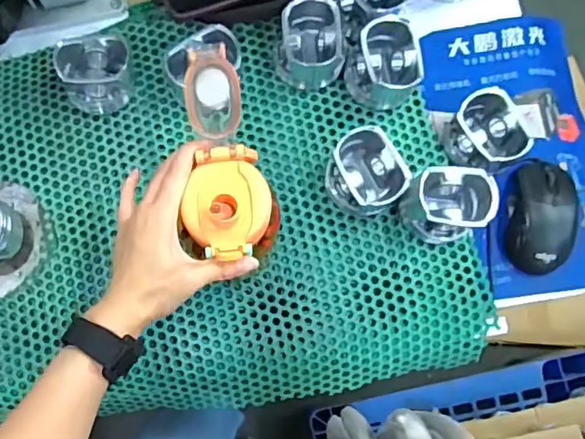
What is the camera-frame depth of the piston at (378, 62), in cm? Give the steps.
Edges: (384, 16), (384, 110)
True span across the view ~ 9.3 cm
Apparent span = 110 - 16 = 94 px
Focal length ~ 550 px
Depth = focal length * true span / apparent span = 550 * 9.3 / 94 = 54.4 cm
